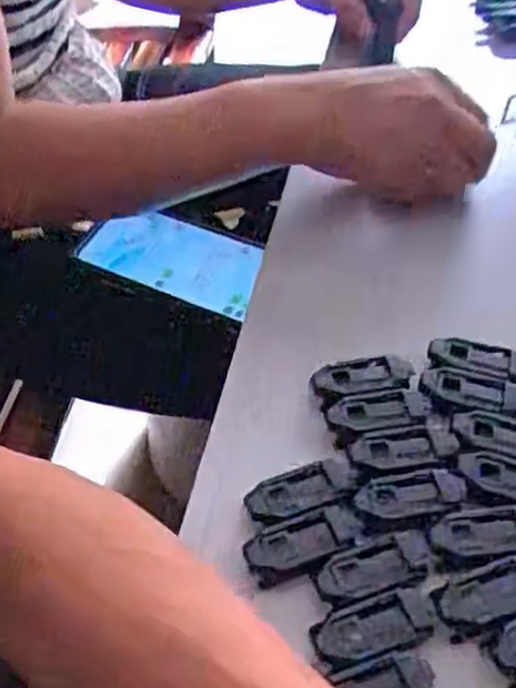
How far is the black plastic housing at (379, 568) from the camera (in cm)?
32.6
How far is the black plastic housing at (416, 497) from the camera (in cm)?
34.8
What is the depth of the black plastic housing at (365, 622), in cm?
31.3
